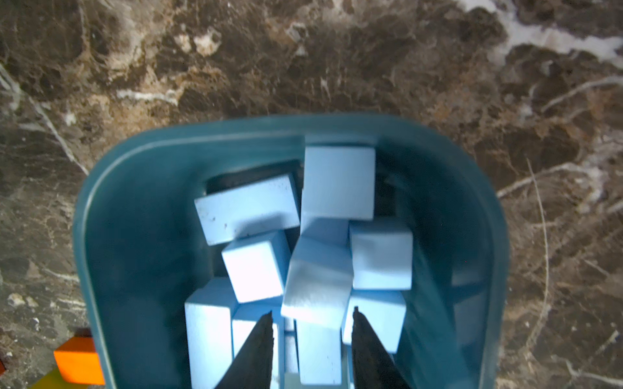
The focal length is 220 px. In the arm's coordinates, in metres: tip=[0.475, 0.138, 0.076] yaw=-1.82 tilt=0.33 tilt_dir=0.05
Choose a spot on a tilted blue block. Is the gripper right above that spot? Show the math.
Tilted blue block: pixel (317, 290)
Going straight down, the gripper lands at: (312, 306)
Gap right in the image ≈ 0.002 m
Gap up in the image ≈ 0.009 m
Image right, in the arm's axes = (cos(yaw), sin(yaw)) = (cos(-1.82), sin(-1.82)) = (-0.247, -0.969)
Image up, in the arm's axes = (-sin(yaw), cos(yaw)) = (0.969, -0.247)
Move = gap right × image right + gap up × image up = 0.002 × (-0.247, -0.969) + 0.009 × (0.969, -0.247) = (0.008, -0.004) m
Target = tip + move = (0.475, 0.138) + (0.008, -0.004) = (0.483, 0.134) m
Length of the move = √(0.008² + (-0.004)²) = 0.009 m
Lined up (within 0.02 m)? 0.009 < 0.02, so yes
